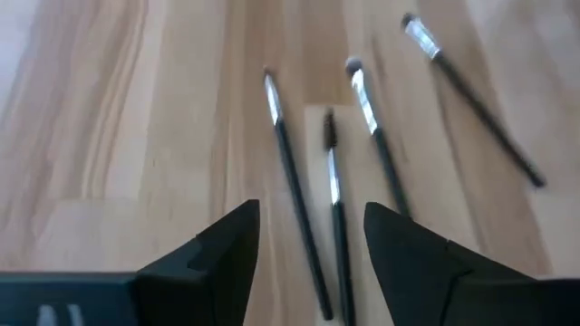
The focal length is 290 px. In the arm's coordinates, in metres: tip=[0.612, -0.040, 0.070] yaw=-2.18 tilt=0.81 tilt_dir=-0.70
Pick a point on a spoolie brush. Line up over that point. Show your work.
Spoolie brush: at (335, 208)
Going straight down, the gripper lands at: (304, 241)
Gap right in the image ≈ 0.017 m
Gap up in the image ≈ 0.017 m
Image right, in the arm's axes = (cos(yaw), sin(yaw)) = (cos(-2.18), sin(-2.18)) = (-0.572, -0.820)
Image up, in the arm's axes = (-sin(yaw), cos(yaw)) = (0.820, -0.572)
Move = gap right × image right + gap up × image up = 0.017 × (-0.572, -0.820) + 0.017 × (0.820, -0.572) = (0.004, -0.024) m
Goal = tip + move = (0.612, -0.040) + (0.004, -0.024) = (0.616, -0.064) m
Distance to move = √(0.004² + (-0.024)²) = 0.024 m
Lined up already (within 0.02 m)? 0.024 ≥ 0.02, so no
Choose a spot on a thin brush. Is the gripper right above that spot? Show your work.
Thin brush: at (294, 191)
Going straight down, the gripper lands at: (304, 241)
Gap right in the image ≈ -0.005 m
Gap up in the image ≈ 0.026 m
Image right, in the arm's axes = (cos(yaw), sin(yaw)) = (cos(-2.18), sin(-2.18)) = (-0.572, -0.820)
Image up, in the arm's axes = (-sin(yaw), cos(yaw)) = (0.820, -0.572)
Move = gap right × image right + gap up × image up = -0.005 × (-0.572, -0.820) + 0.026 × (0.820, -0.572) = (0.024, -0.011) m
Goal = tip + move = (0.612, -0.040) + (0.024, -0.011) = (0.636, -0.051) m
Distance to move = √(0.024² + (-0.011)²) = 0.026 m
Lined up (within 0.02 m)? 0.026 ≥ 0.02, so no
